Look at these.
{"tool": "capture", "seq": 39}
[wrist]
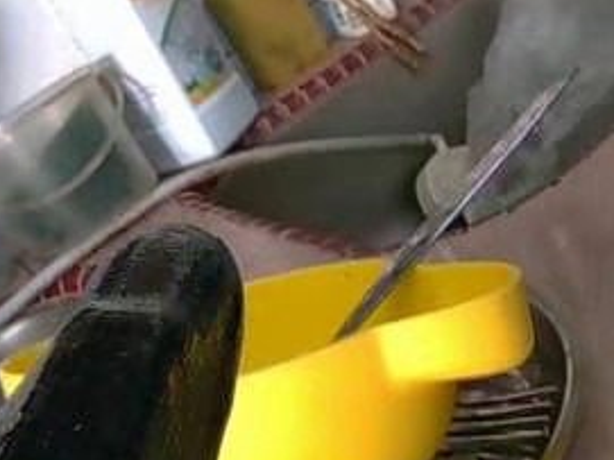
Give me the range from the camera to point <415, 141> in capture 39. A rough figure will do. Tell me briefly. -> 72 centimeters.
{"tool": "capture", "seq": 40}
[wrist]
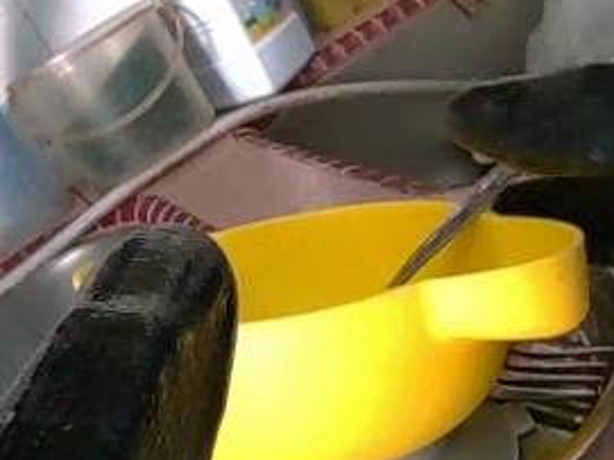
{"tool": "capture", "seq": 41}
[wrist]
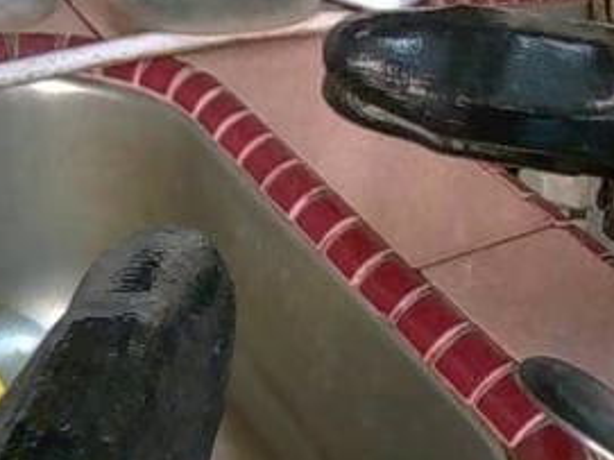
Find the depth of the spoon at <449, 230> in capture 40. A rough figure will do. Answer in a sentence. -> It's 26 centimeters away.
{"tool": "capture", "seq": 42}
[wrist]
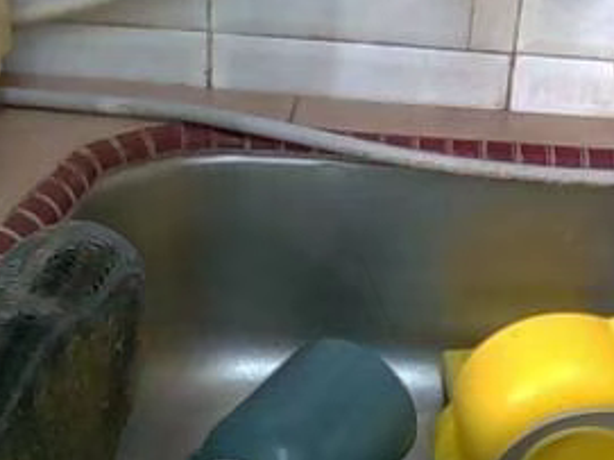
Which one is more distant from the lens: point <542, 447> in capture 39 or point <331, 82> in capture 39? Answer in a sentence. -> Point <331, 82> in capture 39 is the more distant one.
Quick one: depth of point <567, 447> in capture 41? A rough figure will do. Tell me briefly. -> Roughly 24 centimeters from the viewpoint.
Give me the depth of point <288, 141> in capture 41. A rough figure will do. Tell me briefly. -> Roughly 35 centimeters from the viewpoint.
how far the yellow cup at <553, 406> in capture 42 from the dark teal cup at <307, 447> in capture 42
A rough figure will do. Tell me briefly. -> roughly 12 centimeters
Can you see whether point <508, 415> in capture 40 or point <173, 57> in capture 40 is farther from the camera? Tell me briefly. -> Point <173, 57> in capture 40, I'd say.
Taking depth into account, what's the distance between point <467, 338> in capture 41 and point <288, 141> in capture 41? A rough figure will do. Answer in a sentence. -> The distance is about 12 centimeters.
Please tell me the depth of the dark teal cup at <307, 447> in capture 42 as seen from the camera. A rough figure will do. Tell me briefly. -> 41 centimeters, roughly.
